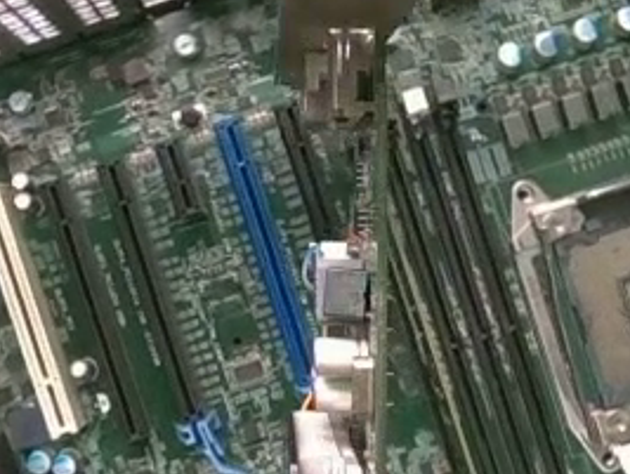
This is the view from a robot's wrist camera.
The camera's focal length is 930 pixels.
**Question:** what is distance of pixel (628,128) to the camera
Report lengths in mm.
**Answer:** 316 mm

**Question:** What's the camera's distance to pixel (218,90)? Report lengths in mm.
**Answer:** 313 mm

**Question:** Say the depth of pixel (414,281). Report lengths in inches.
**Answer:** 12.2 in

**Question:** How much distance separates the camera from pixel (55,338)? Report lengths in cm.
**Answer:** 30.4 cm

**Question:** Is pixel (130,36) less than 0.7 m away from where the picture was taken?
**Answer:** yes

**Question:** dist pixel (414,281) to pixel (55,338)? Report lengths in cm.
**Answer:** 12.0 cm

